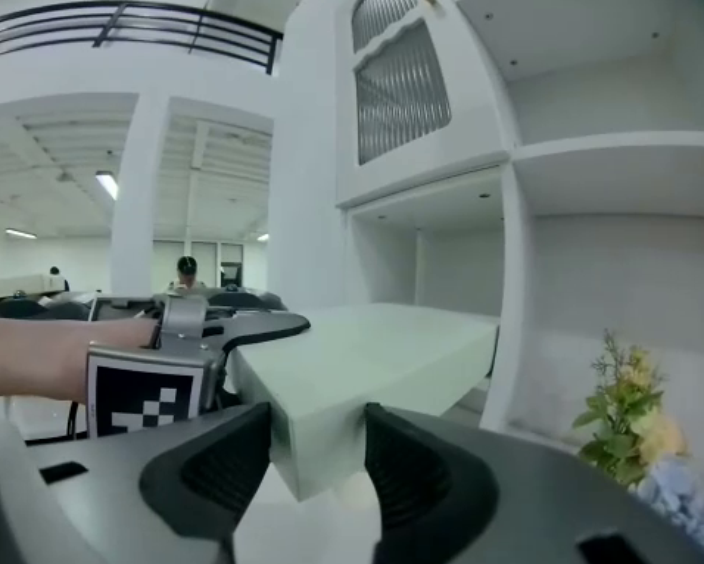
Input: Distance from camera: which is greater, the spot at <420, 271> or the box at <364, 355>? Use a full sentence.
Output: Of the spot at <420, 271> and the box at <364, 355>, the camera is farther from the spot at <420, 271>.
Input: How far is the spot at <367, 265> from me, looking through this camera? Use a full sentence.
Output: The camera sees the spot at <367, 265> at a depth of 17 in.
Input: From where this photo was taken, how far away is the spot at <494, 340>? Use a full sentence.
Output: Seen from the camera, the spot at <494, 340> lies at a depth of 9 in.
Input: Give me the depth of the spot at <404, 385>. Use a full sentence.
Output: Looking through the camera, the spot at <404, 385> is about 4 in away.
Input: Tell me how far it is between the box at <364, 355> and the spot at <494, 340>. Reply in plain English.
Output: Straight-line distance, the box at <364, 355> to the spot at <494, 340>: 7 in.
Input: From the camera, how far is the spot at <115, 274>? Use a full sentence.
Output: The spot at <115, 274> sits 33 in from the camera.
